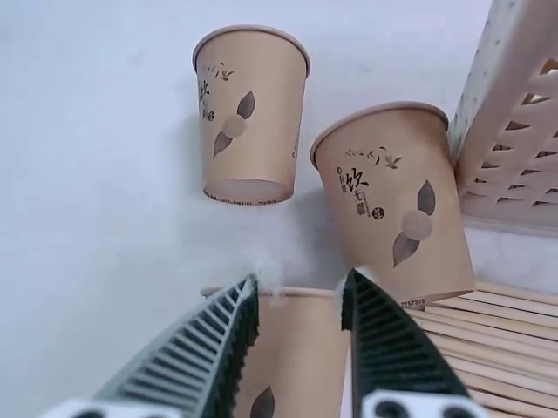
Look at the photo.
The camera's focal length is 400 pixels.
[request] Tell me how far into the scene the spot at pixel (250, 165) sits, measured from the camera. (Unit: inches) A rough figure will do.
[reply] About 8 in.
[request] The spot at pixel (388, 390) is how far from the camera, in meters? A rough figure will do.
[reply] About 0.09 m.
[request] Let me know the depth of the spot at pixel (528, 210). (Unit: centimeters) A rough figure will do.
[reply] About 20 cm.
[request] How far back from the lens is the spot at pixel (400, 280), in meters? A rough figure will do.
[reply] About 0.17 m.
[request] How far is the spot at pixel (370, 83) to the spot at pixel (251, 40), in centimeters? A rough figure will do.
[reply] About 11 cm.
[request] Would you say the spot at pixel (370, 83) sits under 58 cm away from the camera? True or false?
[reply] True.
